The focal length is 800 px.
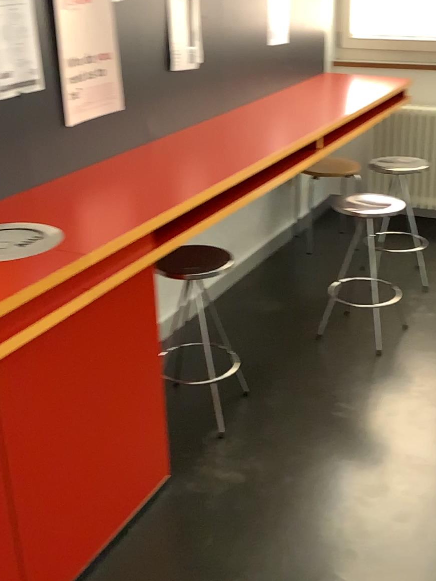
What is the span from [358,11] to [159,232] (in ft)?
10.2

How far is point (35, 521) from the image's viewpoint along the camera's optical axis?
6.39 ft

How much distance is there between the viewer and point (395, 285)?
3.87 metres

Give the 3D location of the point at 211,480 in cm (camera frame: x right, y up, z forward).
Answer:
(-2, -60, 255)

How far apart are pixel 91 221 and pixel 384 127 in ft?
9.59

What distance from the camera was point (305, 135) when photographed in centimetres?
315

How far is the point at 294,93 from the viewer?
149 inches

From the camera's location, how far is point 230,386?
9.88 ft

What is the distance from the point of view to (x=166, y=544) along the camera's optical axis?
2.28 metres

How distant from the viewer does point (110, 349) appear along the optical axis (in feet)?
6.90

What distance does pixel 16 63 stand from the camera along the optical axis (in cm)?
229

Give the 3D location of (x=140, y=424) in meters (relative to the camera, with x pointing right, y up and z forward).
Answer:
(-0.22, -0.38, 2.32)

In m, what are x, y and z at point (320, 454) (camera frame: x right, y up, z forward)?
(0.34, -0.54, 2.65)

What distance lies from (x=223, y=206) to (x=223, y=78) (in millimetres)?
1104

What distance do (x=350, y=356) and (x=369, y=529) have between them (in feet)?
3.44

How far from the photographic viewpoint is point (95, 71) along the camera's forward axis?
2.59 meters

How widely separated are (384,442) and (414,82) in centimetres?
256

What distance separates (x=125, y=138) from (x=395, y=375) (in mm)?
1369
